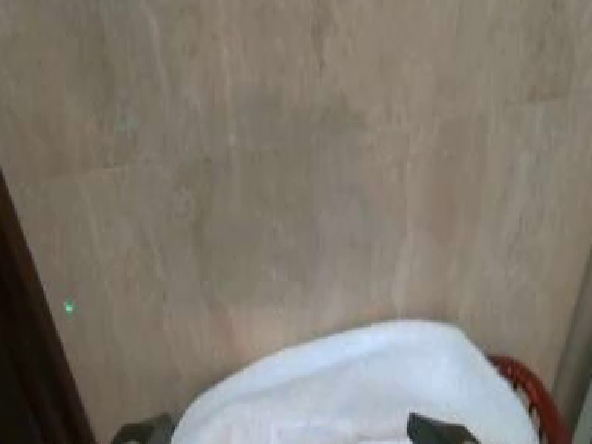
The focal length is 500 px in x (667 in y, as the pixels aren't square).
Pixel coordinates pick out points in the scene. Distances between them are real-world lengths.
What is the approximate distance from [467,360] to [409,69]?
0.194 metres

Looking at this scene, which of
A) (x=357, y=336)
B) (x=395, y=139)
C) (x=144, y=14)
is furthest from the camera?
(x=357, y=336)

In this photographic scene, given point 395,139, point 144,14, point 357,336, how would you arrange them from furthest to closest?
point 357,336 → point 395,139 → point 144,14

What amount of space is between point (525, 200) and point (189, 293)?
28.6cm

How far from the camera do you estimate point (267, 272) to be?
420 mm

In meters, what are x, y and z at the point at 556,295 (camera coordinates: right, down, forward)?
(0.234, 0.050, 0.460)

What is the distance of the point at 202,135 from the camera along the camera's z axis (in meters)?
0.365

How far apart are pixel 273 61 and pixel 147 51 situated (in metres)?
0.087

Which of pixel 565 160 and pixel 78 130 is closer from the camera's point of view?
pixel 78 130

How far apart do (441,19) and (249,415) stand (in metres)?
0.273

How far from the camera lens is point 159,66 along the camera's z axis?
1.124 ft

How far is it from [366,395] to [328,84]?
195mm

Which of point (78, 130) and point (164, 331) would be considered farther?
point (164, 331)

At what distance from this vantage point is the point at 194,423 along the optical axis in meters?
0.417

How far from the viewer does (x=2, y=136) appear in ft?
1.143

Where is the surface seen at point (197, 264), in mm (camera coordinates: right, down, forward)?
(-83, 27, 409)

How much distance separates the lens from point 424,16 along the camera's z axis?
13.88 inches

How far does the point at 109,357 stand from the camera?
0.438m

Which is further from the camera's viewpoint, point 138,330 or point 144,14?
point 138,330

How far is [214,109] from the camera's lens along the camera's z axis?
0.359 metres

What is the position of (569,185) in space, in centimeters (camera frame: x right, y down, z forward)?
(22.1, -2.1, 41.8)

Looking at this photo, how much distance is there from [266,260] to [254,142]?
0.264 ft

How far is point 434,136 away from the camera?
1.280ft
